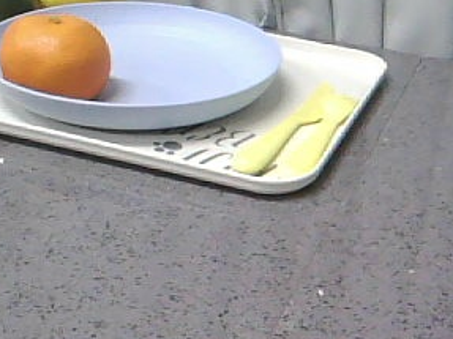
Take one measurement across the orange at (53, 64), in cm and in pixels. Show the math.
Real size ≈ 5.6 cm
Opposite edges: (48, 92), (63, 15)
Size in the image = √((63 − 48)² + (92 − 15)²) = 78 px
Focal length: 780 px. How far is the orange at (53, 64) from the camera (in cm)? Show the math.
Distance from the camera = focal length × real size ÷ size in the image = 780 × 5.6 ÷ 78 = 56.0 cm
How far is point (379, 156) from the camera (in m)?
0.55
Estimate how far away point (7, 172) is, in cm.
48.2
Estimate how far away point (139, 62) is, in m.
0.66
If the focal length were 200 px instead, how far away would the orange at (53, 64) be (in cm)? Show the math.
Distance from the camera = focal length × real size ÷ size in the image = 200 × 5.6 ÷ 78 = 14.4 cm
